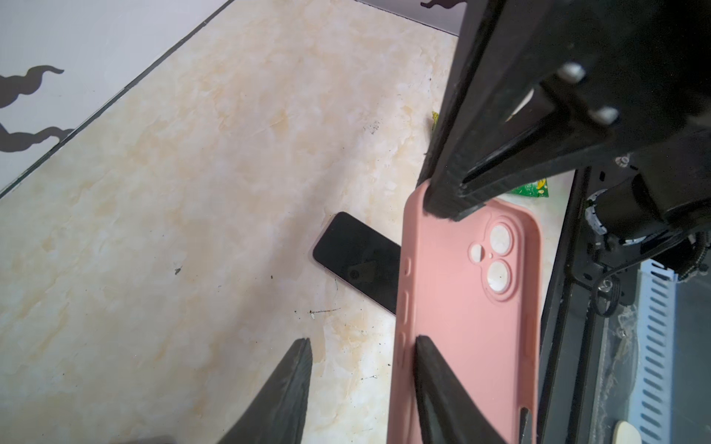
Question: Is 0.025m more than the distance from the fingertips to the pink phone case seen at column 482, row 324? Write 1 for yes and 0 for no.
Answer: 0

